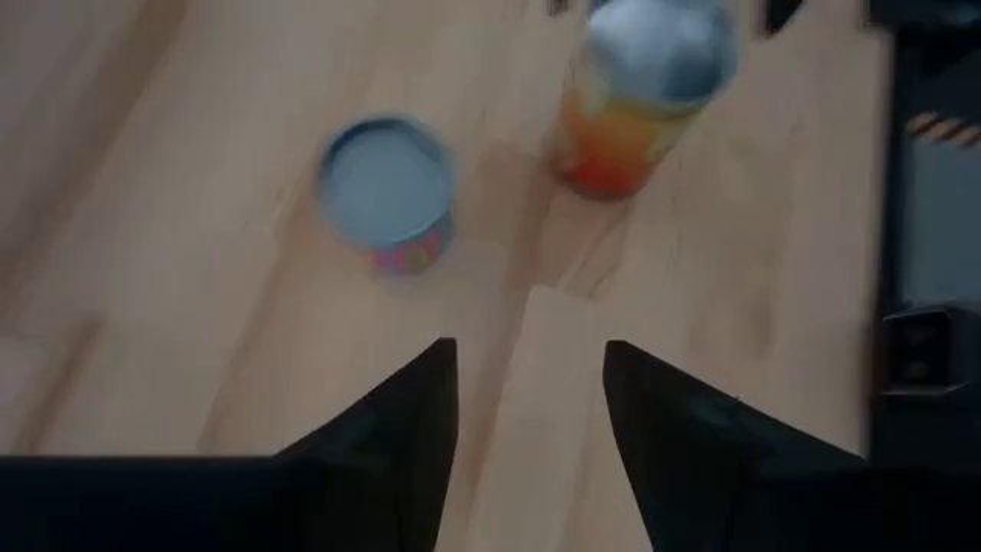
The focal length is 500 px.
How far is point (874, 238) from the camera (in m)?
0.30
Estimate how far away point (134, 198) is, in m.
0.28
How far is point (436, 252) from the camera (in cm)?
26.9
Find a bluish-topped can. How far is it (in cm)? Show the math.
Location: (387, 174)
Endpoints: (385, 117), (385, 272)
Size in the image = 272 − 117 = 155 px
True size ≈ 7.8 cm
Depth = focal length × true size ÷ size in the image = 500 × 7.8 ÷ 155 = 25.2 cm
